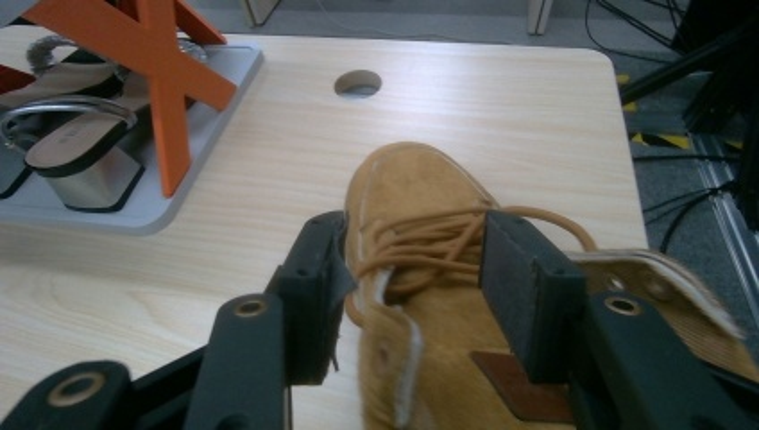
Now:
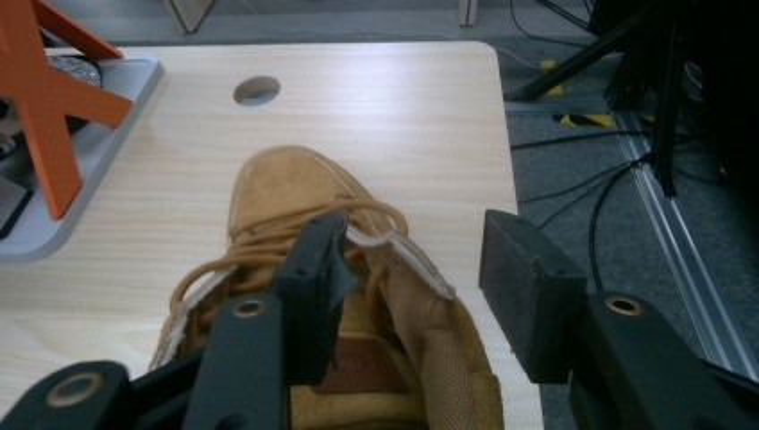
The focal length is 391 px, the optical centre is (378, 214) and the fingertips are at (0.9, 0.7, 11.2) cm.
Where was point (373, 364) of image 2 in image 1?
[551, 391]
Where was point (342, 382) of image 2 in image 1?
[540, 409]
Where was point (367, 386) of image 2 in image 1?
[560, 416]
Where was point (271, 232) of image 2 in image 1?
[417, 232]
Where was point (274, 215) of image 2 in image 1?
[417, 215]
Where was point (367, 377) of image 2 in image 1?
[556, 405]
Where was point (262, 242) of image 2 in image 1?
[408, 243]
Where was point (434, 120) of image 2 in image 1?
[545, 129]
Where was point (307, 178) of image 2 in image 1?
[440, 178]
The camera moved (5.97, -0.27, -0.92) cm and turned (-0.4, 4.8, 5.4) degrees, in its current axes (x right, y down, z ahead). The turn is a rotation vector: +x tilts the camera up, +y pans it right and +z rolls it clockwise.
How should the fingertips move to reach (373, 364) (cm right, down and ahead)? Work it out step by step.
Same point in image 1: (551, 391)
Lens distortion: small
Corrected for the turn = (551, 391) rotated by (0.4, -4.8, -5.4) degrees = (528, 367)
Shift in x = 528 - 373 = 155 px
Pixels from centre = 528 - 378 = 150 px
Depth = (focal length * move right - pixels from centre * move ahead) / shift = (391 * 5.97 - 150 * (-0.92)) / 155 = (2334.27 - (-138)) / 155 = 2472.27 / 155 = 16.0 cm
Right of the camera = (x - centre x) * depth / focal length = (373 - 378) * 16.0 / 391 = -0.2 cm
Down from the camera = (y - centre y) * depth / focal length = (364 - 214) * 16.0 / 391 = 6.1 cm
From the fingertips = (right, down, depth) - fingertips = (-0.2, 6.1, 16.0) - (0.9, 0.7, 11.2) = (-1.1, 5.4, 4.8) cm
Between the fingers? no
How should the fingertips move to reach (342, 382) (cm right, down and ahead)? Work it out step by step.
Same point in image 1: (540, 409)
Lens distortion: small
Corrected for the turn = (540, 409) rotated by (0.4, -4.8, -5.4) degrees = (519, 385)
Shift in x = 519 - 342 = 177 px
Pixels from centre = 519 - 378 = 141 px
Depth = (focal length * move right - pixels from centre * move ahead) / shift = (391 * 5.97 - 141 * (-0.92)) / 177 = (2334.27 - (-129.72)) / 177 = 2463.99 / 177 = 13.9 cm
Right of the camera = (x - centre x) * depth / focal length = (342 - 378) * 13.9 / 391 = -1.3 cm
Down from the camera = (y - centre y) * depth / focal length = (382 - 214) * 13.9 / 391 = 6.0 cm
From the fingertips = (right, down, depth) - fingertips = (-1.3, 6.0, 13.9) - (0.9, 0.7, 11.2) = (-2.2, 5.3, 2.7) cm
Between the fingers? no
